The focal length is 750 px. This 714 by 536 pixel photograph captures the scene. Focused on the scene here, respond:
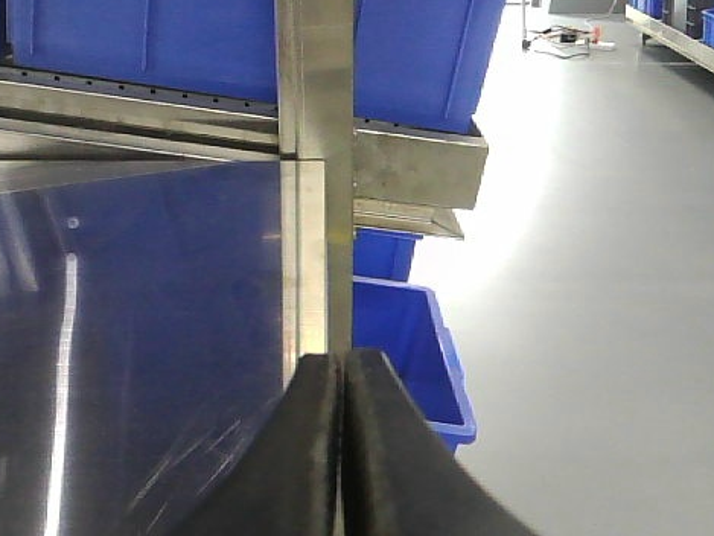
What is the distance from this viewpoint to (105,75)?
70.2cm

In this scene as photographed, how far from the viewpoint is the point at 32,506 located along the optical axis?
11.76 inches

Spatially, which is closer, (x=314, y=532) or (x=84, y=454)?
(x=314, y=532)

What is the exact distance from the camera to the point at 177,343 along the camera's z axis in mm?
398

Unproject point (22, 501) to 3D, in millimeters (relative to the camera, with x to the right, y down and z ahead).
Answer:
(-131, 91, 300)

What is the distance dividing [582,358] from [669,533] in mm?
492

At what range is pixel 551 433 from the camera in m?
1.514

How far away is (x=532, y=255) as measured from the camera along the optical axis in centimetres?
216.4

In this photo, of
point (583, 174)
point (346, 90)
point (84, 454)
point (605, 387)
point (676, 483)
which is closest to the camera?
point (84, 454)

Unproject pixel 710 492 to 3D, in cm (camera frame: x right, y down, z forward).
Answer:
(62.4, 39.6, 138.7)

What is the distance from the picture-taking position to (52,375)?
0.370 meters

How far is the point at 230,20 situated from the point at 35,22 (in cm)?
17.9

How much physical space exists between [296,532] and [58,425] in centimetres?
30.0

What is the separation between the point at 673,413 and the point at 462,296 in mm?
578

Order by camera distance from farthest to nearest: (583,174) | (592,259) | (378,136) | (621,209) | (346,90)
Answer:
(583,174), (621,209), (592,259), (378,136), (346,90)

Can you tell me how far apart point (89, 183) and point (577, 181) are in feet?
7.483

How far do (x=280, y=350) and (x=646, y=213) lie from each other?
224.2 cm

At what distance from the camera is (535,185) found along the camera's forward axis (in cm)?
259.9

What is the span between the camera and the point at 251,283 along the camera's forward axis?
0.457m

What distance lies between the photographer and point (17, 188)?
576 millimetres

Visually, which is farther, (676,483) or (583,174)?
(583,174)

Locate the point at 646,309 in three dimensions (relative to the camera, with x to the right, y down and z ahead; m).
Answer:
(0.723, 0.103, 1.920)

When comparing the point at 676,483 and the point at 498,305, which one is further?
the point at 498,305
